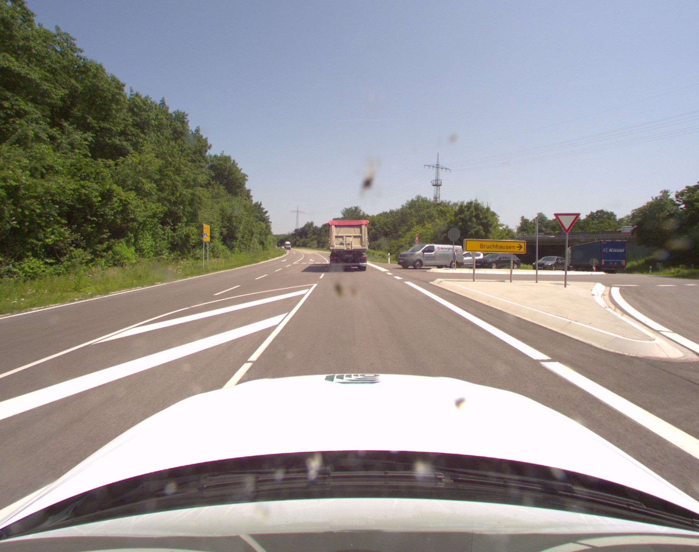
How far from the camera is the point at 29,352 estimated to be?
523 centimetres

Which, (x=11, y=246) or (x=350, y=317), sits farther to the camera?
(x=11, y=246)

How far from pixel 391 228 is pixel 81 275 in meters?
60.7

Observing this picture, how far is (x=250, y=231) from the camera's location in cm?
5476

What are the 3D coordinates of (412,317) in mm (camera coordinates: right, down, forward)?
(1363, 874, 7310)

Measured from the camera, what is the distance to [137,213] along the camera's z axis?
21.2 metres

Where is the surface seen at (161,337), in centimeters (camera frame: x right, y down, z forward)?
(-333, 107, 605)

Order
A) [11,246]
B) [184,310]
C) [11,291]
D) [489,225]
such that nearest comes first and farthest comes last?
1. [184,310]
2. [11,291]
3. [11,246]
4. [489,225]

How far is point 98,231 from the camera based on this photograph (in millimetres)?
19133

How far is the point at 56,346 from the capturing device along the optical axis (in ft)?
18.7

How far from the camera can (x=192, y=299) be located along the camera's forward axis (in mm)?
10723

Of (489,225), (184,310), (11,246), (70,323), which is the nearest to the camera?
(70,323)

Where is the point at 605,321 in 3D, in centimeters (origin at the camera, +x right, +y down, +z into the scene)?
(473, 81, 629)

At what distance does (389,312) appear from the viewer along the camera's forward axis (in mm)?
8036

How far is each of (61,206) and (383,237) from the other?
55840mm

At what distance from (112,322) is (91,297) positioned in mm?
5737

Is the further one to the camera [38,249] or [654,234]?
[654,234]

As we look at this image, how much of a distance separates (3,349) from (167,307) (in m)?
3.68

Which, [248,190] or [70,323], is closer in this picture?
[70,323]

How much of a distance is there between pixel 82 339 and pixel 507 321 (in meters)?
7.90

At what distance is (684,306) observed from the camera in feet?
31.0

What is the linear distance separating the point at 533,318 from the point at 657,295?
8643mm

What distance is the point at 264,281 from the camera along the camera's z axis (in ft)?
53.7
